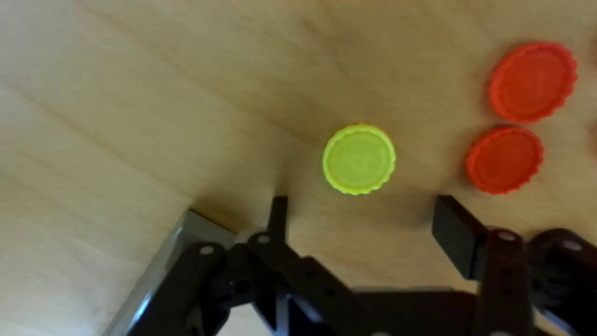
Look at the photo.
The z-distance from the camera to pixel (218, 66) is 0.138m.
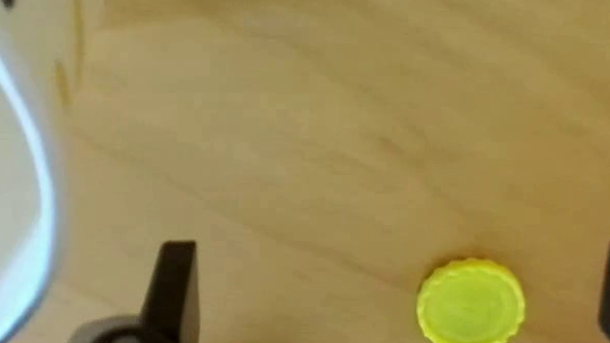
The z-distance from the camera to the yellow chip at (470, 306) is 0.229m.
